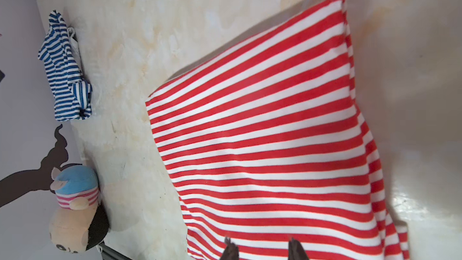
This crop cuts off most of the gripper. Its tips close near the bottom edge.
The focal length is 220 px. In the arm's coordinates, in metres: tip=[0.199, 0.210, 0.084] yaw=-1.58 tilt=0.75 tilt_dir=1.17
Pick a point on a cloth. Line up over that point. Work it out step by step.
Cloth: pixel (269, 153)
Going straight down, the gripper lands at: (314, 204)
Error right in the image ≈ -0.032 m
Error up in the image ≈ 0.024 m
Image right, in the arm's axes = (cos(yaw), sin(yaw)) = (cos(-1.58), sin(-1.58)) = (-0.009, -1.000)
Image up, in the arm's axes = (-sin(yaw), cos(yaw)) = (1.000, -0.009)
Move = error right × image right + error up × image up = -0.032 × (-0.009, -1.000) + 0.024 × (1.000, -0.009) = (0.024, 0.032) m
Goal = tip + move = (0.199, 0.210) + (0.024, 0.032) = (0.223, 0.242) m
Distance to move = √(0.024² + 0.032²) = 0.040 m
Already lined up (within 0.02 m)? 0.040 ≥ 0.02, so no
